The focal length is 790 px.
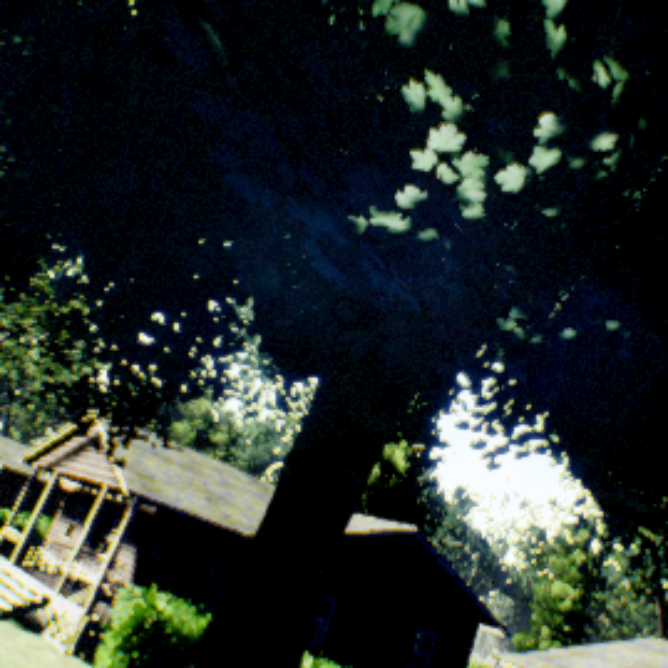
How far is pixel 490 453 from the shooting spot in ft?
25.4

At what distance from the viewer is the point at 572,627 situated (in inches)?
2530

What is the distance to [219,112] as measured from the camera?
620 cm

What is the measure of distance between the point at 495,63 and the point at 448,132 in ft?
4.99

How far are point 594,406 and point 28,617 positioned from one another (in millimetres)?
22895

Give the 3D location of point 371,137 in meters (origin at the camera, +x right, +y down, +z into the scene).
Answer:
(0.45, -2.23, 8.84)

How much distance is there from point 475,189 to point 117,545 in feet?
66.4

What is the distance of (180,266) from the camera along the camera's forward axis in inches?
491

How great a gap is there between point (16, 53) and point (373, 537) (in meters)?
23.2

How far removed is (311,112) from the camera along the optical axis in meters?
7.83

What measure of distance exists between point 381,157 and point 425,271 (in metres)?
2.22

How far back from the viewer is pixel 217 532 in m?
29.7

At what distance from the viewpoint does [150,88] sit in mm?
9392

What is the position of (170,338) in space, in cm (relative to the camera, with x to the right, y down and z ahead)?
(-255, 4, 1310)

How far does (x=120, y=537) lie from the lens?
2374 cm

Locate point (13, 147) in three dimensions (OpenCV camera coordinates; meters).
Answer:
(-4.60, -2.76, 12.03)

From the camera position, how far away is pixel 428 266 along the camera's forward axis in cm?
690
